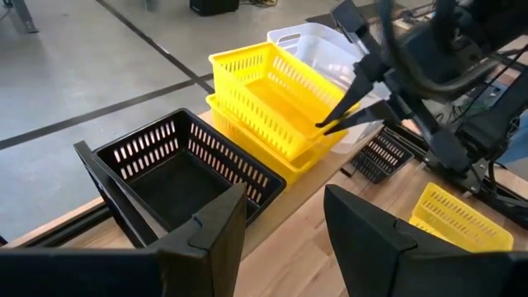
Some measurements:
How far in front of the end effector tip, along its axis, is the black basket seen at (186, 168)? Around 200 millimeters
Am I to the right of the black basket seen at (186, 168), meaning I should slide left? Yes
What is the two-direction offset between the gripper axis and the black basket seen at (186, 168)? 108 millimeters left; 75 millimeters down
